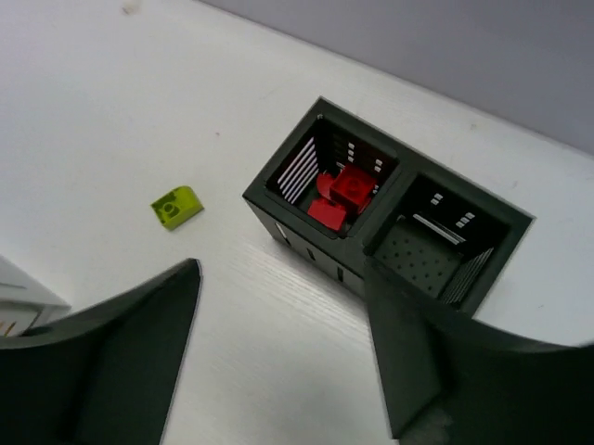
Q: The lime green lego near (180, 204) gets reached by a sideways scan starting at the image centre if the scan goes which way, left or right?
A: left
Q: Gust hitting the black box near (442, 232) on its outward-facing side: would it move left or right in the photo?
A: left
